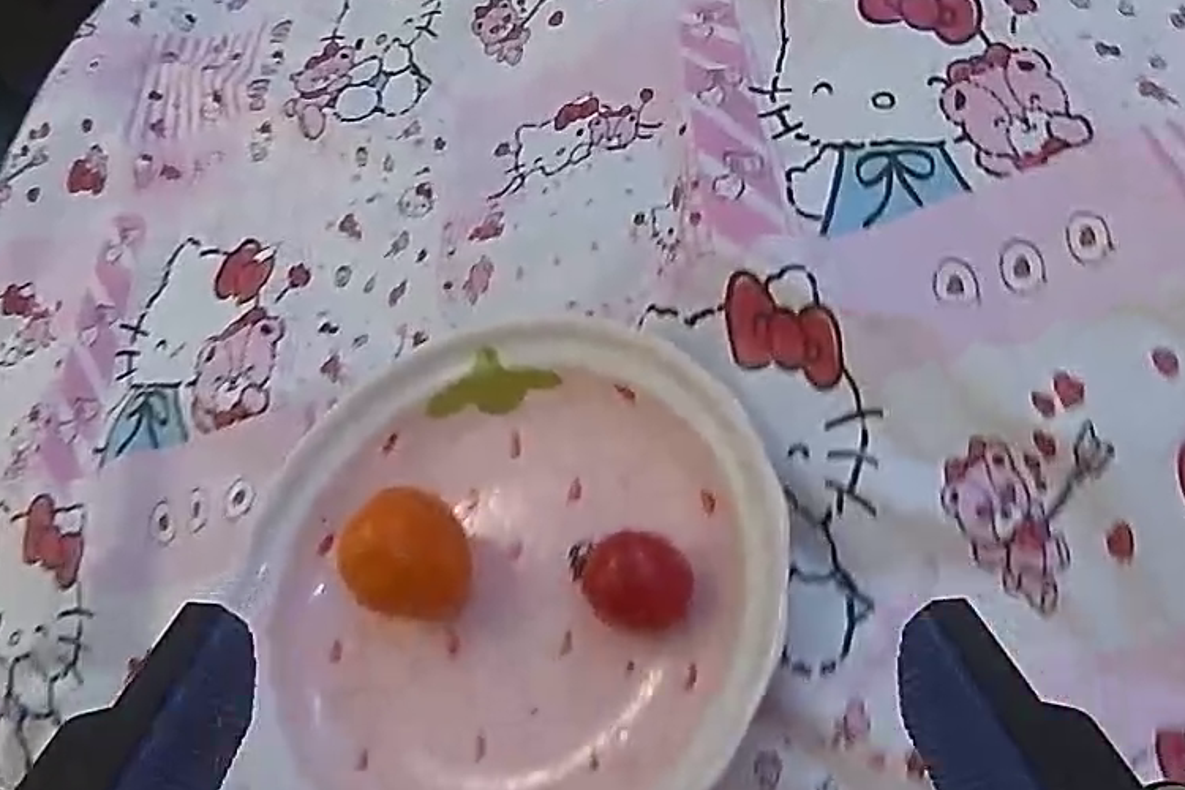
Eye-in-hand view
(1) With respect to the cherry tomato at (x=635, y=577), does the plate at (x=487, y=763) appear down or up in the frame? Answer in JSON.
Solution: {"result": "down"}
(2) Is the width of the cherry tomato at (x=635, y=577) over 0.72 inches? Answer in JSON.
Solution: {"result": true}
